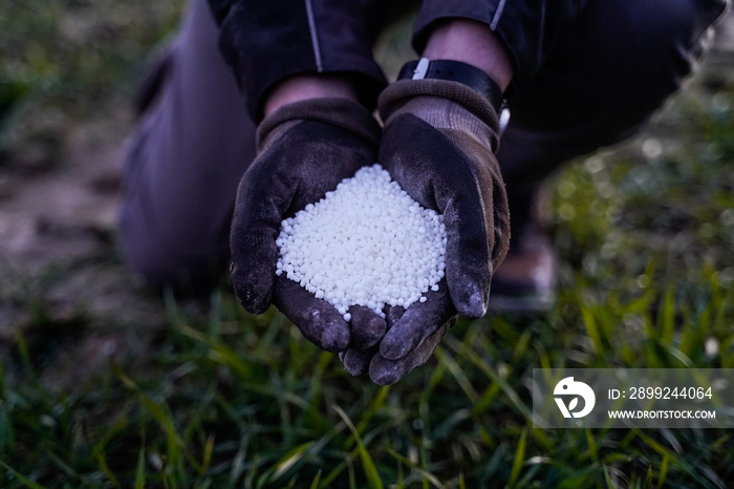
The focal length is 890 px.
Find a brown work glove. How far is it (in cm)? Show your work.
Pixel: (458, 191)
Opposite edges: (425, 361), (454, 82)
Size in pixels = sqrt((454 - 425)**2 + (361 - 82)**2) = 281 px
True size ~ 18.4 cm
Depth = focal length * true size / size in pixels = 890 * 18.4 / 281 = 58.3 cm
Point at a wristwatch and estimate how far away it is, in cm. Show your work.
Pixel: (456, 76)
Opposite edges: (406, 63), (503, 94)
Size in pixels = sqrt((503 - 406)**2 + (94 - 63)**2) = 102 px
True size ~ 7.2 cm
Depth = focal length * true size / size in pixels = 890 * 7.2 / 102 = 62.8 cm
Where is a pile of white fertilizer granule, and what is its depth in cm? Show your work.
Pixel: (364, 245)
Opposite edges: (278, 245), (444, 245)
Size in pixels = 444 - 278 = 166 px
True size ~ 11.2 cm
Depth = focal length * true size / size in pixels = 890 * 11.2 / 166 = 60.0 cm
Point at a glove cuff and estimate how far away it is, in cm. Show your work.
Pixel: (324, 114)
Opposite edges: (262, 120), (373, 118)
Size in pixels = sqrt((373 - 262)**2 + (120 - 118)**2) = 111 px
True size ~ 8.0 cm
Depth = focal length * true size / size in pixels = 890 * 8.0 / 111 = 64.1 cm
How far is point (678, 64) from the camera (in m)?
0.727
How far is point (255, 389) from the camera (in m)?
0.738
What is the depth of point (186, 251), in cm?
92.0
